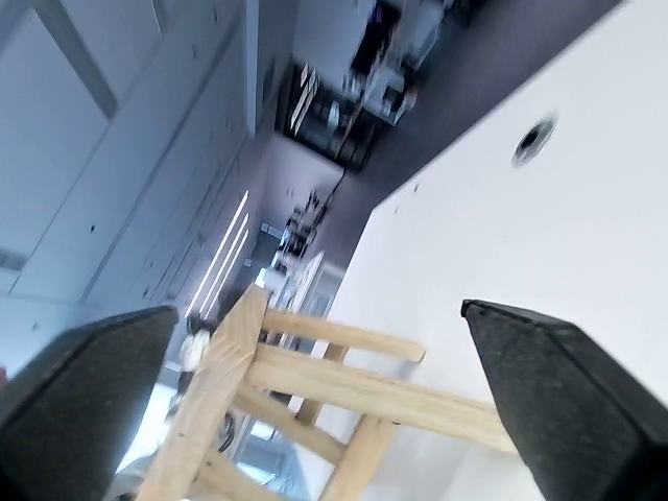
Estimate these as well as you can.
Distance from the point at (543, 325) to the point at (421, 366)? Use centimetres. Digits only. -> 36.6
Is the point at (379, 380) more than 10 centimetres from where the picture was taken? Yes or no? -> Yes.
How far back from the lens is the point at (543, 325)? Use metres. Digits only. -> 0.067
